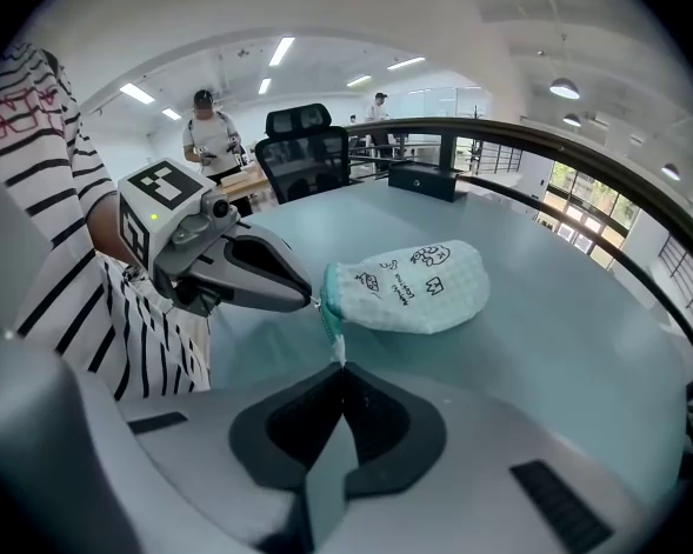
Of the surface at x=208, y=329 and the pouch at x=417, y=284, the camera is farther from the surface at x=208, y=329.
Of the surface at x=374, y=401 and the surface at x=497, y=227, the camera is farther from the surface at x=497, y=227.
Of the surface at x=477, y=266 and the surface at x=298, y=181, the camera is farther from the surface at x=298, y=181.
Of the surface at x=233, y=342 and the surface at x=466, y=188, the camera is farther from the surface at x=466, y=188.
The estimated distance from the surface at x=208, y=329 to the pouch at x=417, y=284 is twenty-nine centimetres.
